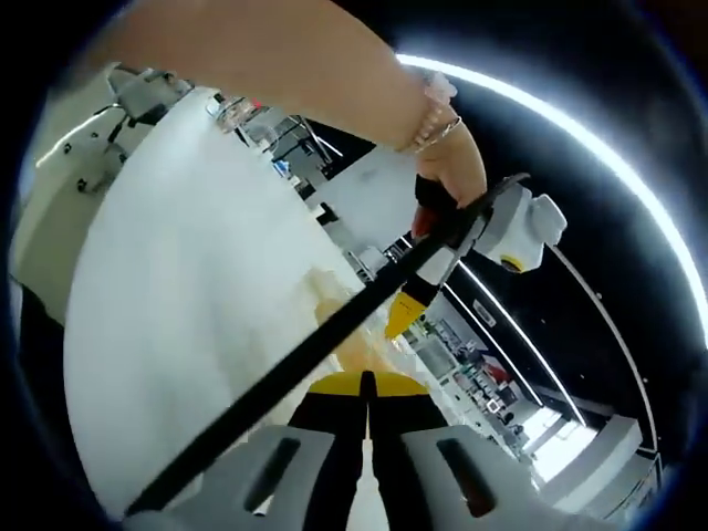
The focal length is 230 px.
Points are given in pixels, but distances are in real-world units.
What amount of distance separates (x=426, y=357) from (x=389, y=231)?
6.630 feet

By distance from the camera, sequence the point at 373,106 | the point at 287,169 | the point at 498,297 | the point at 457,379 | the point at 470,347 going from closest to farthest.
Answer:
the point at 373,106 → the point at 287,169 → the point at 457,379 → the point at 498,297 → the point at 470,347

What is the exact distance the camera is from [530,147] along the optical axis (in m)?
1.582

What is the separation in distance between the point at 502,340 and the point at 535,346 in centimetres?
79.9

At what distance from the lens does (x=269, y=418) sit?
4.61 inches

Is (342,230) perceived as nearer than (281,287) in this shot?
No

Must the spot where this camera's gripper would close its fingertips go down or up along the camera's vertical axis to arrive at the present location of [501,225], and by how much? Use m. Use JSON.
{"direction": "up", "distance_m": 0.091}

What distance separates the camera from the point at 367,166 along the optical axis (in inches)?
134.02

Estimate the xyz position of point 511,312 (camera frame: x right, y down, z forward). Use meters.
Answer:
(2.905, 0.871, 4.002)

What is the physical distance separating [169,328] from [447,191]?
23.2 cm

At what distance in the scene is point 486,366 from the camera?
4.450 m

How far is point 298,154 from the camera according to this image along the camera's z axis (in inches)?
177.39

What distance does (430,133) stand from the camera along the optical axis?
5.75 inches

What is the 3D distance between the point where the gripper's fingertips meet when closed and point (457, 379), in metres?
3.182

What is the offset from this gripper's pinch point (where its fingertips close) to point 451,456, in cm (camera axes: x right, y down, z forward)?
(1.1, -0.6, -8.3)

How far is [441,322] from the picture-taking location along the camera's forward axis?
5.138m

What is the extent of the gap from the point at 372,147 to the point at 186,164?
3998mm

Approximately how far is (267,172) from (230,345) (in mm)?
1070

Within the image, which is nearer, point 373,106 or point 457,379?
point 373,106

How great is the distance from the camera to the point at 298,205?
3.837ft

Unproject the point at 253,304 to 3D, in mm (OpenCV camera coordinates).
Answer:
(-109, 34, 205)

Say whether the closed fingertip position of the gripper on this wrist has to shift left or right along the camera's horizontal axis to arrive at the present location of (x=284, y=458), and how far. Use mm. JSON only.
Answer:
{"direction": "left", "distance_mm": 32}

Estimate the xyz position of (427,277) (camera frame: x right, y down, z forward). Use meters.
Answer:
(0.046, 0.006, 0.174)

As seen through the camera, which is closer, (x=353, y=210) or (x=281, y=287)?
(x=281, y=287)

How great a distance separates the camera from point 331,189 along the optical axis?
3.427m

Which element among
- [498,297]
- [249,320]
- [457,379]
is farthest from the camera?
[498,297]

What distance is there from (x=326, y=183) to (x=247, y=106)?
306.3cm
